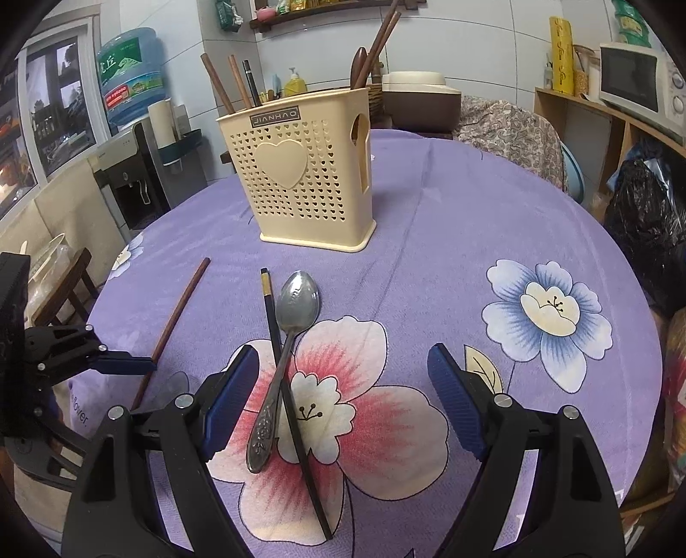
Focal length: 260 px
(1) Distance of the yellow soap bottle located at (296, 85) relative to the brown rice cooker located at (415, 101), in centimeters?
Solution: 65.8
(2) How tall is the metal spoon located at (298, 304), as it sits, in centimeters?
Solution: 1.9
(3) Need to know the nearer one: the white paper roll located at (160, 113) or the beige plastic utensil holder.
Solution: beige plastic utensil holder
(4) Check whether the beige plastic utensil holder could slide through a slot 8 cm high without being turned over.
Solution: Nope.
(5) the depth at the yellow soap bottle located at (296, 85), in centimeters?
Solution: 93.6
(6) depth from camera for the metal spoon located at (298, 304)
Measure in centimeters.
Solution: 20.6
